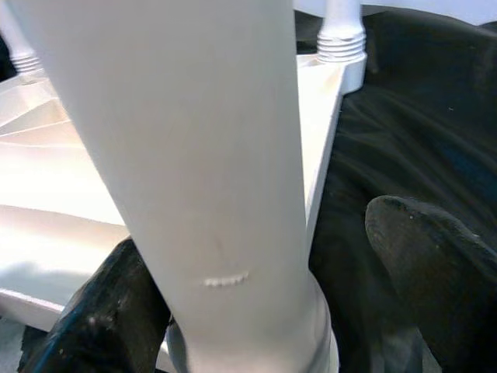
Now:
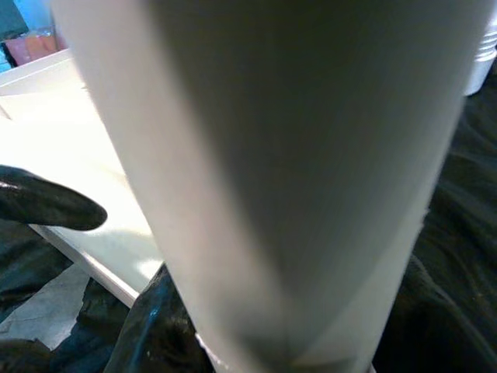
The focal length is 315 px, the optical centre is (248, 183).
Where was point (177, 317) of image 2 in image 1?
on the gripper
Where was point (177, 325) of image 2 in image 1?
on the gripper
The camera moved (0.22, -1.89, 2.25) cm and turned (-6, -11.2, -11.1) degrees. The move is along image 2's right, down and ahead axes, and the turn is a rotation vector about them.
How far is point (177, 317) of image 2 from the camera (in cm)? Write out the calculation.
Same point in image 1: it moves with the camera, so can't triangulate
Depth by eye ≈ 6.2 cm
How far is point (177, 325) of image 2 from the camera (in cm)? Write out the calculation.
Same point in image 1: it moves with the camera, so can't triangulate
Depth by eye ≈ 6.2 cm
